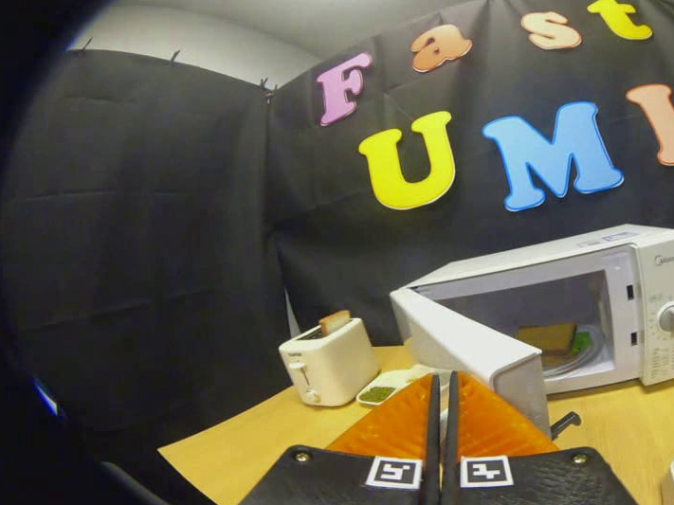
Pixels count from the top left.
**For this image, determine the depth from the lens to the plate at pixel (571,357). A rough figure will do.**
14 inches

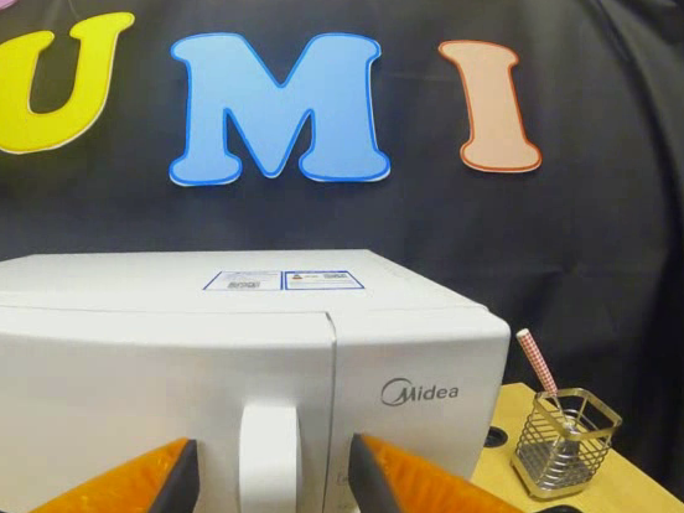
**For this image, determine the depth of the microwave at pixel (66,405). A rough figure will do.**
5 inches

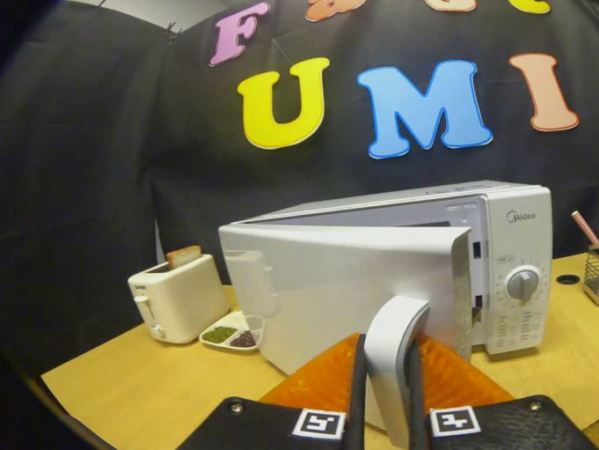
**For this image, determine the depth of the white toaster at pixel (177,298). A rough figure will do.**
21 inches

